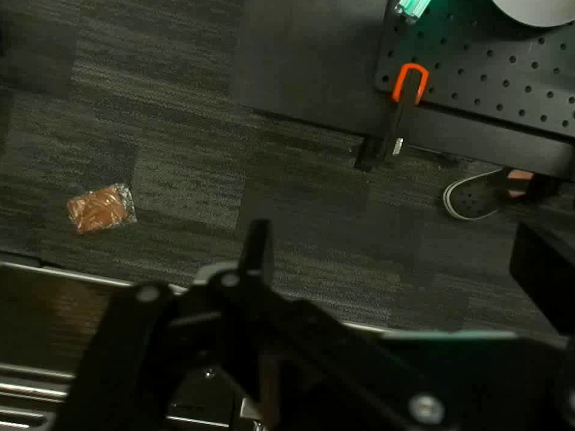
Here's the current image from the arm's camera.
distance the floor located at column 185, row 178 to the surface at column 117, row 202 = 0.22 m.
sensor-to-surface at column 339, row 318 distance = 1.43 m.
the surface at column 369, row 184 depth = 1.38 m.
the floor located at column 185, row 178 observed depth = 1.38 m.
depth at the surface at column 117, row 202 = 1.38 m.
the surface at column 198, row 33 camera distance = 1.33 m.
